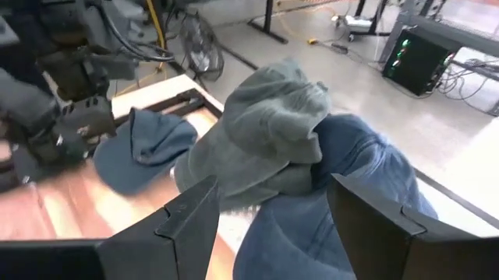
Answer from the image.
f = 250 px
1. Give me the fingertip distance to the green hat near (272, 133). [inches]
6.0in.
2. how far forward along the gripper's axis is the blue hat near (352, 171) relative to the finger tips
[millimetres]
128mm.
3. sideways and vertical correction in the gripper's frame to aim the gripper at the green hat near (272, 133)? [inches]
0.3in right and 1.2in down.
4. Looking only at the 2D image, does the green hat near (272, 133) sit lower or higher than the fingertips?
Higher.
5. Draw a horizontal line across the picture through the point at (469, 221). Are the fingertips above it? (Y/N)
Y.
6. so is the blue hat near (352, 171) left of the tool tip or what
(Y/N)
N.
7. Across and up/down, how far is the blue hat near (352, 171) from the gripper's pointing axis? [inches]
3.4in right and 2.5in down.
